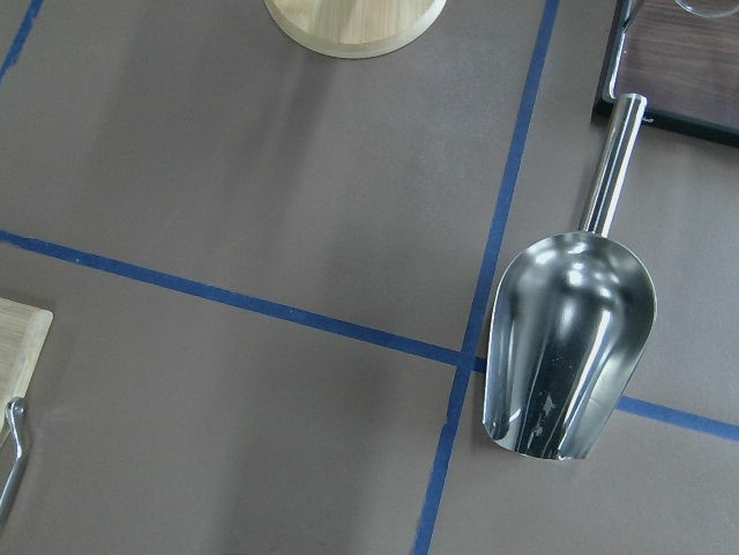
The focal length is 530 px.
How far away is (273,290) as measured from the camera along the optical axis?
379 millimetres

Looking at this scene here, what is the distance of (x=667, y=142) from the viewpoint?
1.282 ft

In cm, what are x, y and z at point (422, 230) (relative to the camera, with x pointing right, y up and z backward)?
(3.7, 3.2, -38.4)

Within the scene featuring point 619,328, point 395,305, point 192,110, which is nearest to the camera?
point 619,328

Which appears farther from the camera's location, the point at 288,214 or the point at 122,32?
the point at 122,32

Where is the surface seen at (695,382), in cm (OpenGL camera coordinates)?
(21.9, -7.2, -35.9)

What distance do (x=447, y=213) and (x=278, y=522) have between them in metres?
0.240

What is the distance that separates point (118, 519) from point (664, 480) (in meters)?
0.361

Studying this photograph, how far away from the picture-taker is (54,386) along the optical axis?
0.371 metres

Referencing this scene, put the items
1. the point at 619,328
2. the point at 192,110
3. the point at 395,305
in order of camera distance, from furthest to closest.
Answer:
the point at 192,110, the point at 395,305, the point at 619,328

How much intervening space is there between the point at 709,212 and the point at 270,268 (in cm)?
31.6

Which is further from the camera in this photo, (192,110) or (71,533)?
(192,110)

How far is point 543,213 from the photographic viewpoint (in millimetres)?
383

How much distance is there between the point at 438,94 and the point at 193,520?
1.137ft

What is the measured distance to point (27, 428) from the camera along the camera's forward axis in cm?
36.6

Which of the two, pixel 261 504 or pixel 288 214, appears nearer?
pixel 261 504

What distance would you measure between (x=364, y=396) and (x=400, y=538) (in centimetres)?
9.3

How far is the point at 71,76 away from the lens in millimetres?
415

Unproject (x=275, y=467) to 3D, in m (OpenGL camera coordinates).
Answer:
(-0.064, -0.128, -0.357)

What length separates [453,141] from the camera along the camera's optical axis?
1.298ft

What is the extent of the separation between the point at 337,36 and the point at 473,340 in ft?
0.813

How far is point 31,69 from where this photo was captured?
1.368 ft

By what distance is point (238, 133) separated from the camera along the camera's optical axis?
40.2 centimetres
